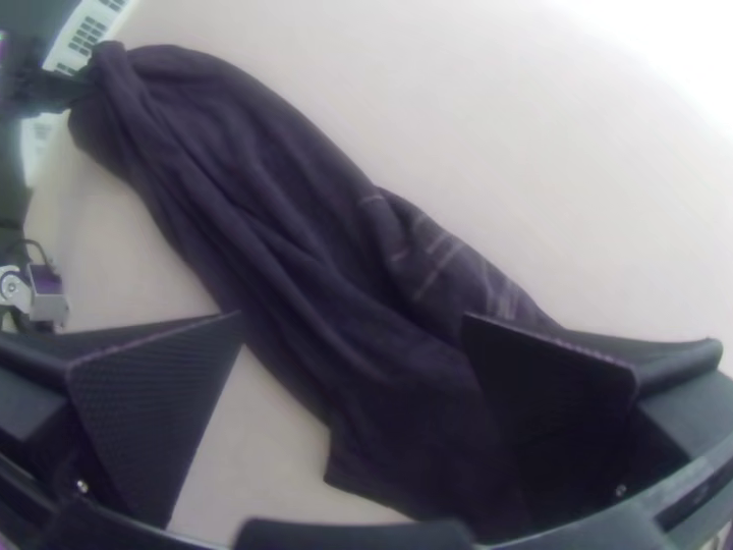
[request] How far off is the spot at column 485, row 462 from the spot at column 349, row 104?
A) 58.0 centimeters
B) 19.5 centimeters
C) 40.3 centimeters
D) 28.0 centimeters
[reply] D
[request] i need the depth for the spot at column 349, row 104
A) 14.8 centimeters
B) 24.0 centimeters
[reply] B
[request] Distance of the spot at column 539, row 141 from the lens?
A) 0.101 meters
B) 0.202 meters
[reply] B
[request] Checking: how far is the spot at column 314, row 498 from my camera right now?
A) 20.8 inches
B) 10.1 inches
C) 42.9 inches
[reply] B
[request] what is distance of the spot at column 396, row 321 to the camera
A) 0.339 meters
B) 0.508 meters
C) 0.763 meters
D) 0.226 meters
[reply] D
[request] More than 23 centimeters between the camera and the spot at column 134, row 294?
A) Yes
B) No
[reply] A
